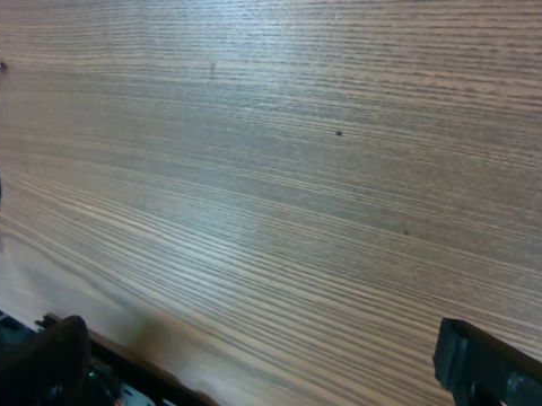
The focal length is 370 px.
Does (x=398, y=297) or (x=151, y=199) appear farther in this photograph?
(x=151, y=199)

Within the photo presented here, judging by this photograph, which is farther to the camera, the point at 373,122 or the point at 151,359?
the point at 151,359

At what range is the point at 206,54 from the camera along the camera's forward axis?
249 mm

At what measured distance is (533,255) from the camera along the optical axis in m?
0.198

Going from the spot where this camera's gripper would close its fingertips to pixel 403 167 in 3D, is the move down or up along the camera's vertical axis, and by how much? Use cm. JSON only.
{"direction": "up", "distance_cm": 5.5}

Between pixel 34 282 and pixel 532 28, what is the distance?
609 mm

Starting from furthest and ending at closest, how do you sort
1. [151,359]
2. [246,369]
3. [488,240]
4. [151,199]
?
[151,359]
[246,369]
[151,199]
[488,240]

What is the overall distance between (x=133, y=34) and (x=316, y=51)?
0.148m

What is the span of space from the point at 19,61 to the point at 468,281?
1.400ft

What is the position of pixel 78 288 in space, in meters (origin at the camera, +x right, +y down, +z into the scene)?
(-0.243, 0.107, 0.458)

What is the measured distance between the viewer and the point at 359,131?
21.9cm

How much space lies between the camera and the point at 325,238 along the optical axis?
10.12 inches

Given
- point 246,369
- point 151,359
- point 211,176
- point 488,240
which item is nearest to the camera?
point 488,240

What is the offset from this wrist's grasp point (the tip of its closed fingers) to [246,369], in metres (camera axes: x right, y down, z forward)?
(-0.023, 0.127, 0.259)

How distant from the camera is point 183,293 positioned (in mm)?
359

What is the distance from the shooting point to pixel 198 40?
24.8 centimetres

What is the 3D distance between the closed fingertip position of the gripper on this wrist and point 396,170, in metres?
0.153

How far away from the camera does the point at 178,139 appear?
0.289m

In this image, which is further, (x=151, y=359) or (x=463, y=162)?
(x=151, y=359)

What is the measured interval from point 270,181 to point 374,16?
0.121 metres

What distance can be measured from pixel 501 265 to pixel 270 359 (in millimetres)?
210

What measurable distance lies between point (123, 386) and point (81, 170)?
0.868 feet

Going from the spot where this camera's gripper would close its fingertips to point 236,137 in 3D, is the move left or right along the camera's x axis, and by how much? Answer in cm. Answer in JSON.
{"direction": "left", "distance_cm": 2.4}

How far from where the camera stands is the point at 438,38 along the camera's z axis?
0.183 m

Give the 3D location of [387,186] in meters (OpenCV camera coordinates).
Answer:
(0.071, -0.010, 0.223)

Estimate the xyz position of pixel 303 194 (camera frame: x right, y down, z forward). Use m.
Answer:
(0.022, -0.006, 0.253)

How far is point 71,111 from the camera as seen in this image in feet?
1.114
